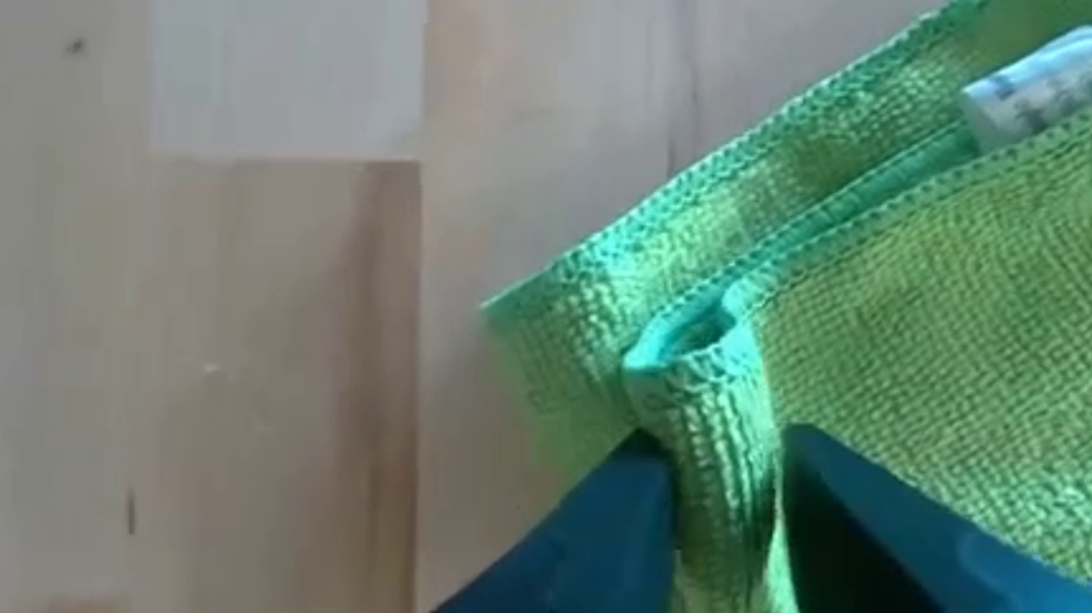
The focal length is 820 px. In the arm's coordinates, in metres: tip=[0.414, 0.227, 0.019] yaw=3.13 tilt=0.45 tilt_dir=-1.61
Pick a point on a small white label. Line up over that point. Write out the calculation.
Small white label: pixel (1050, 77)
Going straight down, the gripper lands at: (729, 459)
Error right in the image ≈ 0.046 m
Error up in the image ≈ 0.055 m
Image right, in the arm's axes = (cos(yaw), sin(yaw)) = (cos(3.13), sin(3.13)) = (-1.000, 0.012)
Image up, in the arm's axes = (-sin(yaw), cos(yaw)) = (-0.012, -1.000)
Move = error right × image right + error up × image up = 0.046 × (-1.000, 0.012) + 0.055 × (-0.012, -1.000) = (-0.047, -0.054) m
New position = tip + move = (0.414, 0.227) + (-0.047, -0.054) = (0.367, 0.173) m
Distance to move = √((-0.047)² + (-0.054)²) = 0.072 m
Lined up before the move (within 0.02 m)? 0.072 ≥ 0.02, so no
